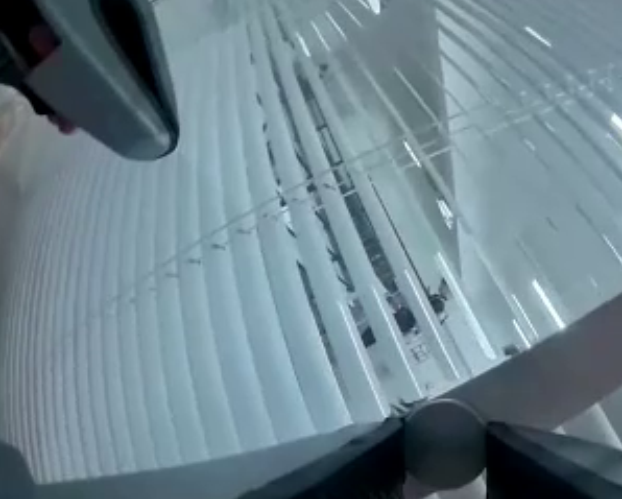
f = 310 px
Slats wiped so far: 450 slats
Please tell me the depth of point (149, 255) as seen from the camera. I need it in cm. About 24.1 cm
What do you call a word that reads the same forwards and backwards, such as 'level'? It is called a palindrome.
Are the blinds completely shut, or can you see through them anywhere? They are partly open, with gaps between some slats that you can see through.
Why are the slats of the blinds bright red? The slats aren't red; they look white or pale grey.
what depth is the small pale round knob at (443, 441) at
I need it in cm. About 9.6 cm
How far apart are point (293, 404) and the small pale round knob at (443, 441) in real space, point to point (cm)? About 7.4 cm
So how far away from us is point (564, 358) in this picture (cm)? About 9.1 cm
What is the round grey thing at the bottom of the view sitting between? It sits between two dark, pointed pieces at the bottom edge.
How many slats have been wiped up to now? 450 slats
